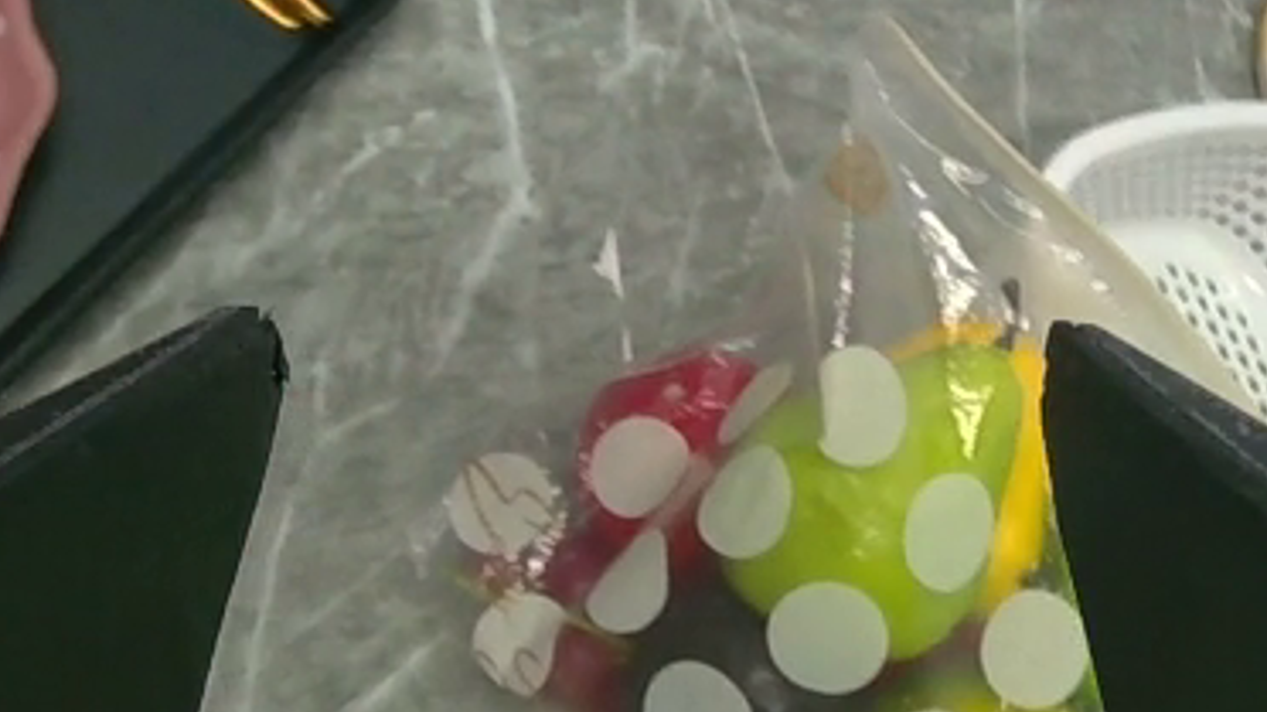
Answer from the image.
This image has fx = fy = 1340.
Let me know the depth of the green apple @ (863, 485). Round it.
33 centimetres
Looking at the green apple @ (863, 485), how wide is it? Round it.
9 centimetres
